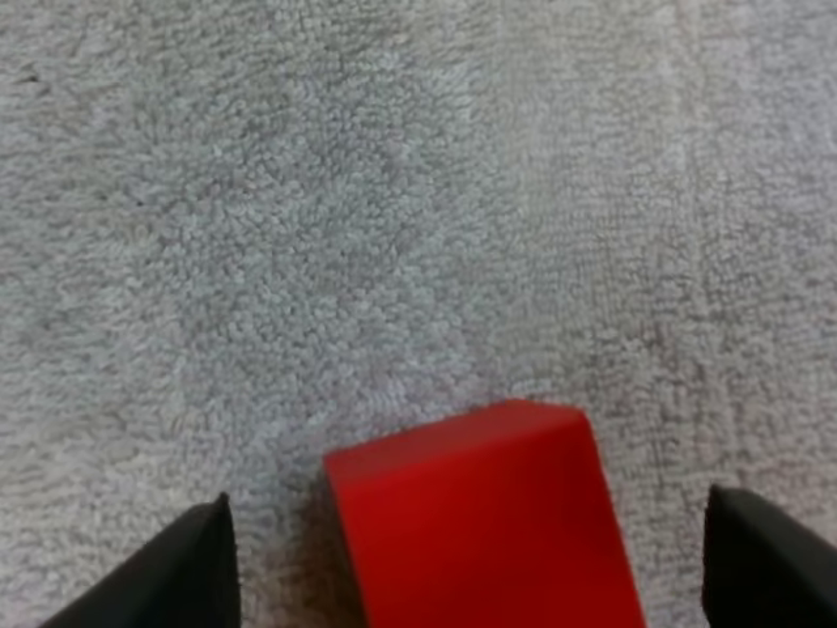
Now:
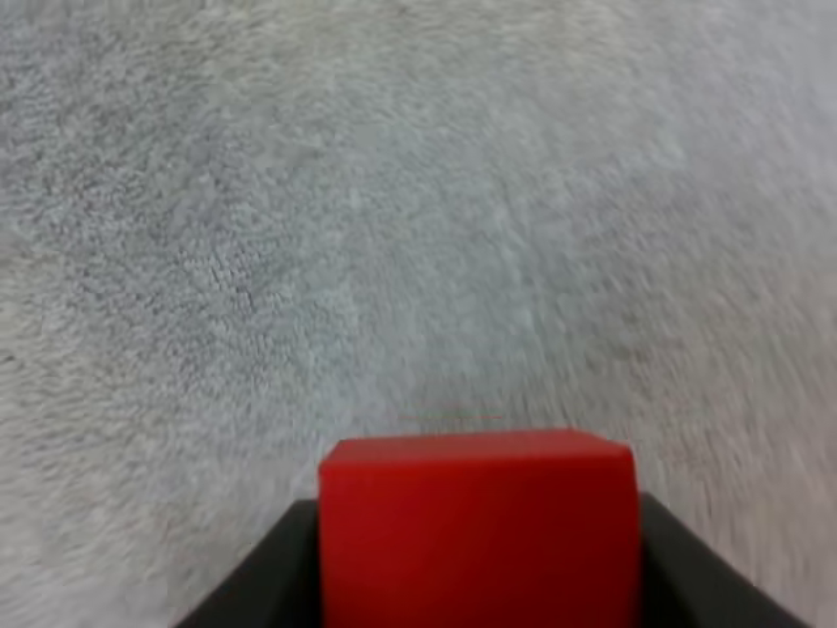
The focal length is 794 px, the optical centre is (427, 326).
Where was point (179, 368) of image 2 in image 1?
[242, 134]
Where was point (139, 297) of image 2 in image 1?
[204, 33]
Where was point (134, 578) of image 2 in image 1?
[149, 383]
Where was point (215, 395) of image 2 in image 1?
[280, 177]
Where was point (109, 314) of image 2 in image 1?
[164, 48]
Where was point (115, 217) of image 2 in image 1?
out of view
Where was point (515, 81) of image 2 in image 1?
out of view
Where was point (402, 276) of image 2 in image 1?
[533, 73]
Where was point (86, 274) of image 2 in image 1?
out of view
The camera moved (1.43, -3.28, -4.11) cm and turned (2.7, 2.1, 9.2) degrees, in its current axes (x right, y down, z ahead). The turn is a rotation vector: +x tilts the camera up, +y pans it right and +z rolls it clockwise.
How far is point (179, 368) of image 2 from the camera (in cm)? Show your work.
In image 1: (242, 134)
Lens distortion: small
Without the rotation = (242, 134) rotated by (-2.7, -2.1, -9.2) degrees = (188, 206)
Disparity in y = 206 − 368 = -162 px
Pixels from centre = 206 − 326 = -120 px
Depth = (focal length × move down − pixels from centre × move ahead) ÷ disparity = (794 × (-3.28) − (-120) × (-4.11)) ÷ (-162) = (-2604.32 − 493.2) ÷ (-162) = -3097.52 ÷ (-162) = 19.1 cm
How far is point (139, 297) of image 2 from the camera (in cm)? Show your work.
In image 1: (204, 33)
Lens distortion: small
Without the rotation = (204, 33) rotated by (-2.7, -2.1, -9.2) degrees = (135, 113)
Disparity in y = 113 − 297 = -184 px
Pixels from centre = 113 − 326 = -213 px
Depth = (focal length × move down − pixels from centre × move ahead) ÷ disparity = (794 × (-3.28) − (-213) × (-4.11)) ÷ (-184) = (-2604.32 − 875.43) ÷ (-184) = -3479.75 ÷ (-184) = 18.9 cm
